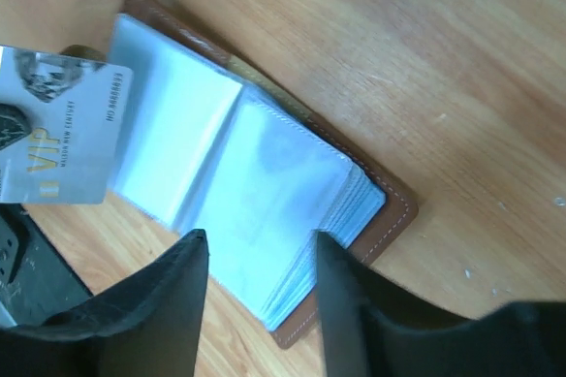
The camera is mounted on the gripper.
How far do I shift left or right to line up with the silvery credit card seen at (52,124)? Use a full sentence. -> Lining my fingers up with the silvery credit card seen at (52,124) takes a sideways move of 0.081 m to the left.
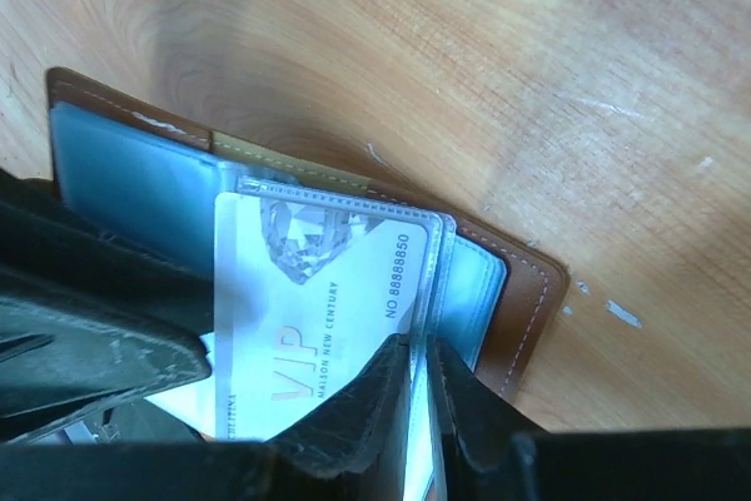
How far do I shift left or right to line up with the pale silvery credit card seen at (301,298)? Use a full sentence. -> Lining my fingers up with the pale silvery credit card seen at (301,298) takes a sideways move of 0.028 m to the left.
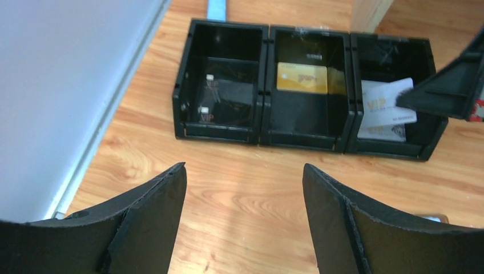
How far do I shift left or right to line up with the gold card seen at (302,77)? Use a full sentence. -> Lining my fingers up with the gold card seen at (302,77) takes a sideways move of 0.096 m to the right.
